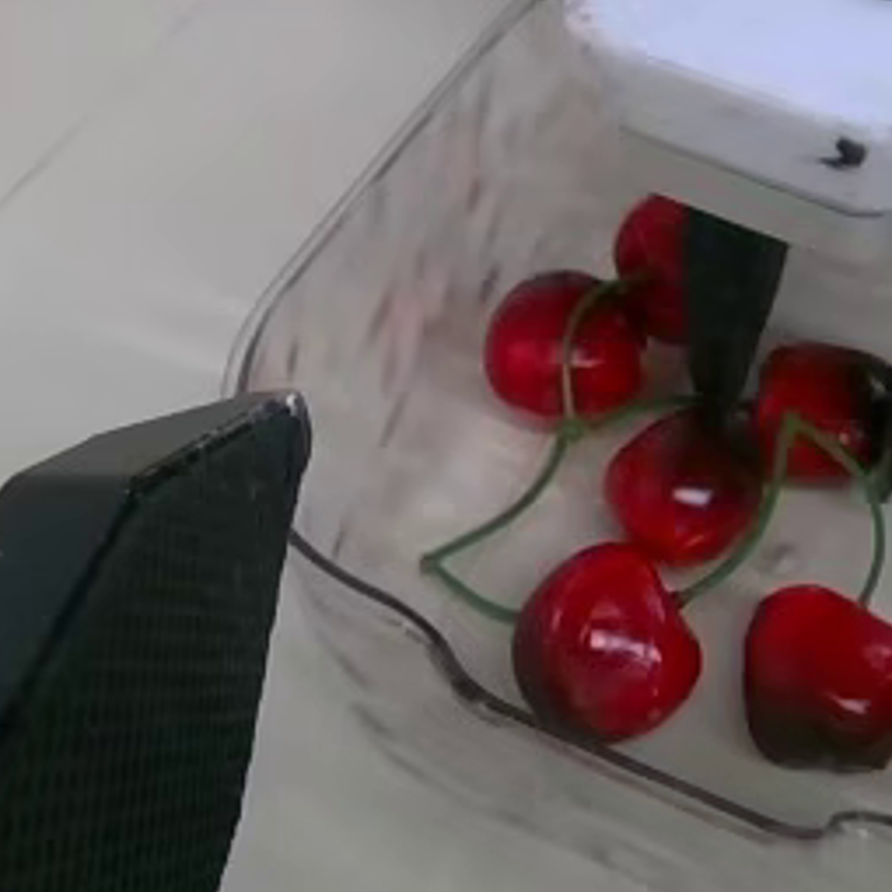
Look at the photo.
### Measure the width of the glossy red cherry seen at (683,491) from the image. Report lengths in cm.
Approx. 2.6 cm

### What distance separates the glossy red cherry seen at (683,491) from the camera (cm)?
Approx. 24.3 cm

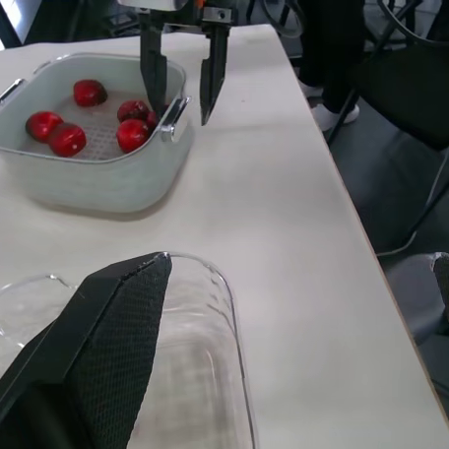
### Measure the width of the red cherry seen at (41,123) from the image. Report lengths in cm.
Approx. 2.3 cm

### What distance separates the red cherry seen at (41,123) from the camera (cm)?
Approx. 34.4 cm

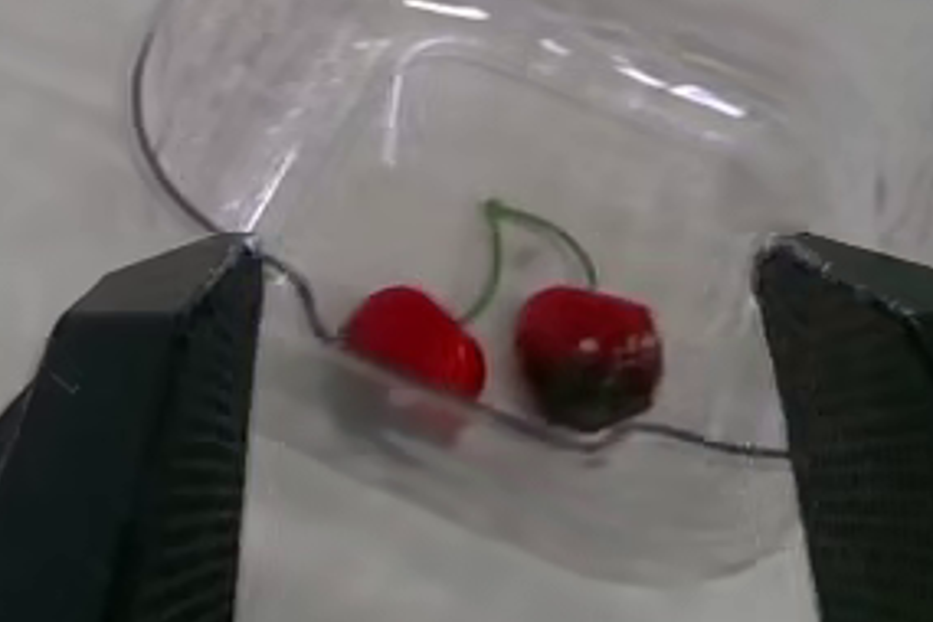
### What distance separates the glossy red cherry seen at (590,345) from the camera (cm)?
Approx. 25.8 cm

